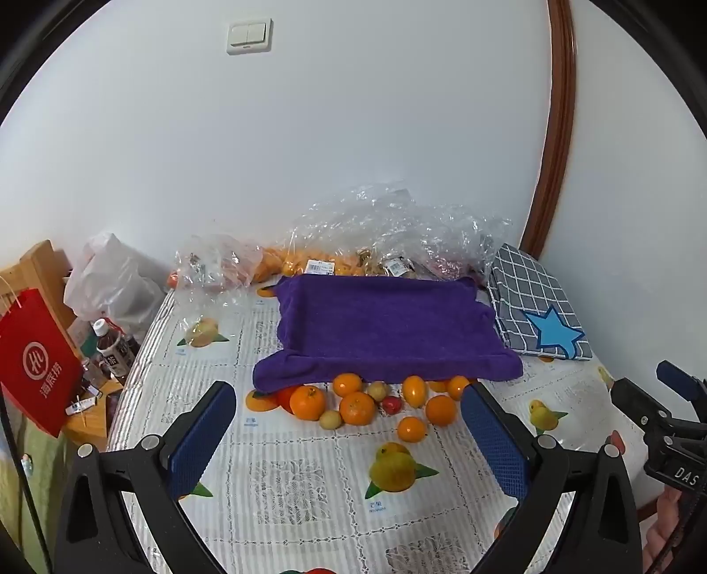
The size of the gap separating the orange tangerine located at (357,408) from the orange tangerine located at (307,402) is 1.6 centimetres.
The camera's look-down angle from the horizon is 33°.
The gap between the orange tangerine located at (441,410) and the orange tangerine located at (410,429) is 1.8 centimetres.
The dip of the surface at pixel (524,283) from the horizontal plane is 22°.
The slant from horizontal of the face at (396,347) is 1°.
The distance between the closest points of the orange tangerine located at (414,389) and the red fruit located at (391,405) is 1.2 centimetres.
